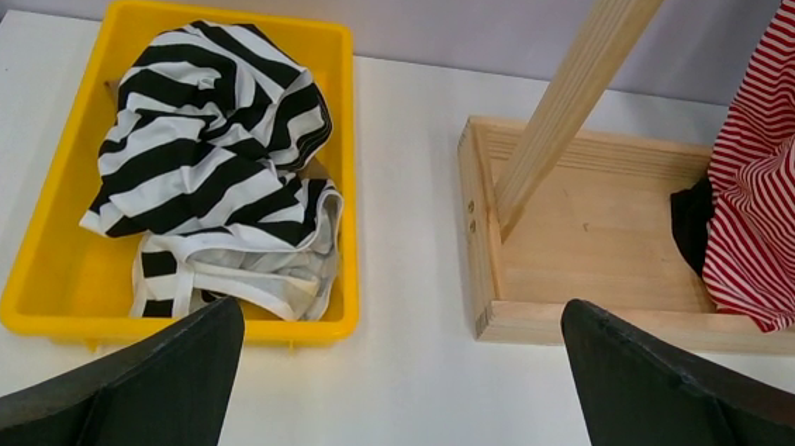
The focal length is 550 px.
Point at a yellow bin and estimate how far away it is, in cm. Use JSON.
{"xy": [66, 293], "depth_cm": 43.5}
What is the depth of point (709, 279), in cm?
55.9
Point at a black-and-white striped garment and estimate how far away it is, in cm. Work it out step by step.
Pixel: (220, 127)
Edge pixels: (101, 151), (329, 131)
Apparent size = √((329 - 101)² + (151 - 131)²) = 229 px
True size ≈ 18.5 cm
Depth = focal length · true size / apparent size = 550 · 18.5 / 229 = 44.4 cm
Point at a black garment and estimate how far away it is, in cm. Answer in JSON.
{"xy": [691, 204], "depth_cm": 62.7}
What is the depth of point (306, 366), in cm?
45.0
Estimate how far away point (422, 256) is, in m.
0.533
